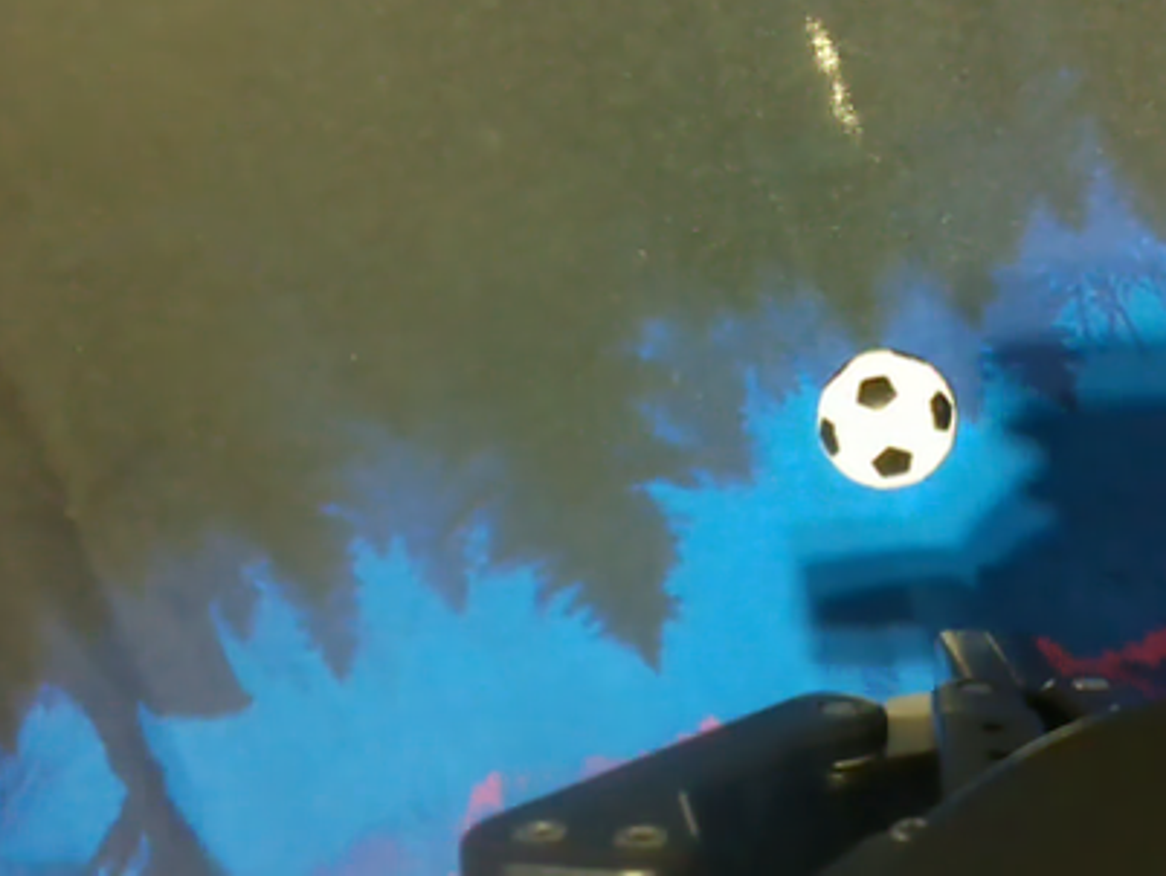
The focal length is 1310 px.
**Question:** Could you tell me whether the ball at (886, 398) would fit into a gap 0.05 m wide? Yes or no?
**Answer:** yes

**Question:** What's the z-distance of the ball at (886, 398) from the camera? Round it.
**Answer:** 33 cm

